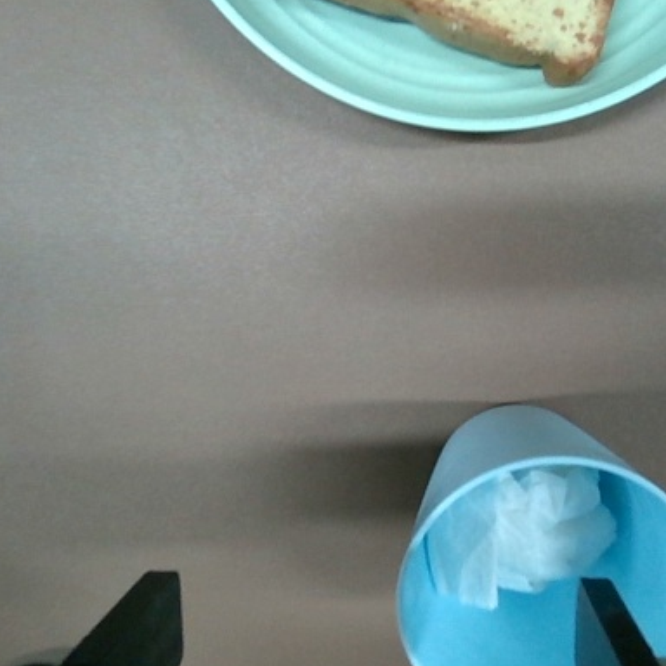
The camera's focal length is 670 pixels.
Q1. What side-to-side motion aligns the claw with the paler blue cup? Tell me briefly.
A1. Best guess: 32 mm right.

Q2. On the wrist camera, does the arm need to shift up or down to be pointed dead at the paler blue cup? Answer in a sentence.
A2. That's a move down.

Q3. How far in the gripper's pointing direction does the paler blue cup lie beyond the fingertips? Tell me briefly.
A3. About 24 mm.

